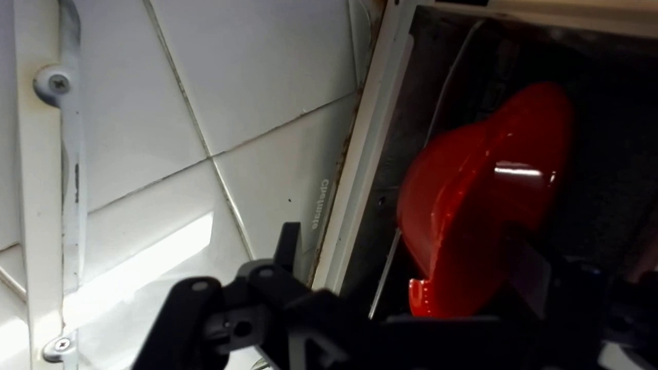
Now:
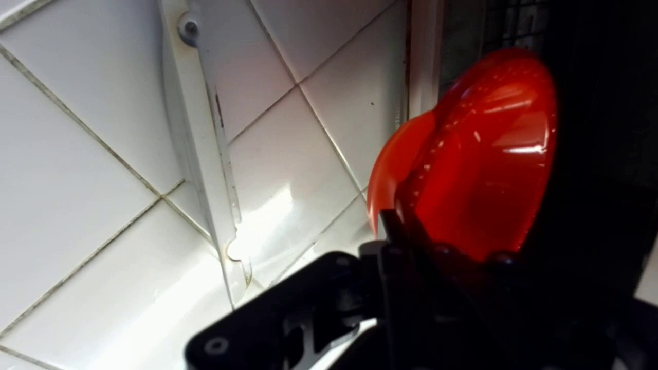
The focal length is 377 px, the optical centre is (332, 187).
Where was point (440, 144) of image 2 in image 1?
moved
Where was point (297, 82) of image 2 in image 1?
[210, 155]
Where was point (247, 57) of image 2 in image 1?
[152, 117]
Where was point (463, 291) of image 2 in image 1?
on the gripper
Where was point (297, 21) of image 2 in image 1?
[226, 92]
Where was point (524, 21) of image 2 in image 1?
hidden
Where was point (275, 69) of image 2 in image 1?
[185, 136]
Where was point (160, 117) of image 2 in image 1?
[7, 162]
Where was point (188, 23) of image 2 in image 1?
[54, 77]
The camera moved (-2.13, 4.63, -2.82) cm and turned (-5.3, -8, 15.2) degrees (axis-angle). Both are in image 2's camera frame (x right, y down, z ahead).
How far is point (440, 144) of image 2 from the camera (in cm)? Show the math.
Same point in image 1: it moved, so can't triangulate
Depth ≈ 17.2 cm
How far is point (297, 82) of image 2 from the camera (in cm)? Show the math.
Same point in image 1: (210, 155)
Lens distortion: small
Corrected for the turn = (210, 155) rotated by (5.3, 8, -15.2) degrees = (256, 147)
Shift in y = 147 − 82 = 65 px
Pixels from centre = 147 − 187 = -40 px
Depth = (focal length × move down − pixels from centre × move ahead) / shift = (377 × 4.63 − (-40) × (-2.82)) / 65 = (1745.51 − 112.8) / 65 = 1632.71 / 65 = 25.1 cm
